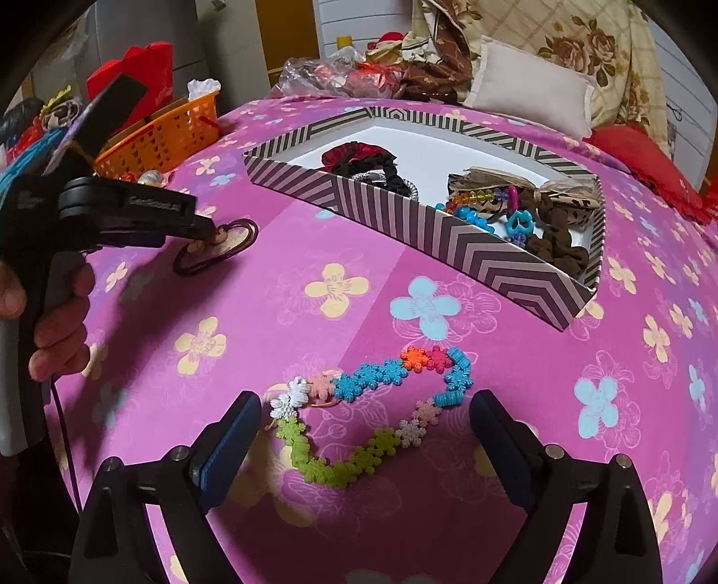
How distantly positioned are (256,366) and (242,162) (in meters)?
0.33

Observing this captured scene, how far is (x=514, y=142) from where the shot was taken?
9.41 inches

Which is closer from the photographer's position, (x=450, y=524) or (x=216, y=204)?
(x=450, y=524)

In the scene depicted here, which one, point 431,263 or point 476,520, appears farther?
point 431,263

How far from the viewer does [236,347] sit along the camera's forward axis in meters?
0.14

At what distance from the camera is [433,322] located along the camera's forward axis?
0.14m

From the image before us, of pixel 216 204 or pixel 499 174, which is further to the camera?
pixel 216 204

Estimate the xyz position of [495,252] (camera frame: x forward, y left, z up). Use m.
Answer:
(0.132, -0.071, 0.036)

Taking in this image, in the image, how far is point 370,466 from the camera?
10.2 centimetres

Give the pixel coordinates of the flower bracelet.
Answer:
(359, 422)

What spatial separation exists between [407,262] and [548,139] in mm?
418

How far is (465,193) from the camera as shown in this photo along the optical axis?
0.607ft

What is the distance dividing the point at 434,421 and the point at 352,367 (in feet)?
0.15

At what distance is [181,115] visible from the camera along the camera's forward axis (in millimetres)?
341

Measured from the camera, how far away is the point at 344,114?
0.30 meters

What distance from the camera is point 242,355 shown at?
141mm

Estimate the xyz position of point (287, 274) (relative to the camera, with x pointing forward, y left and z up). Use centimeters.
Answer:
(17.4, 4.8, 2.9)
